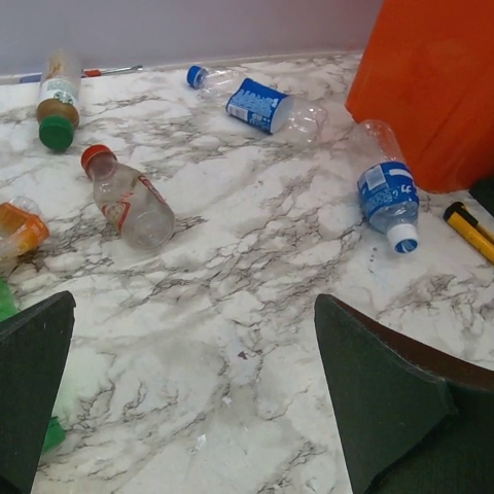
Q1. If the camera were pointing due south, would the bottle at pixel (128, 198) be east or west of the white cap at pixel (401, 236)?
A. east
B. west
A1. A. east

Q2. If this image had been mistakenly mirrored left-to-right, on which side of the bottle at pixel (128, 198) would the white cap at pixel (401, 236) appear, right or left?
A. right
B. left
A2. B. left

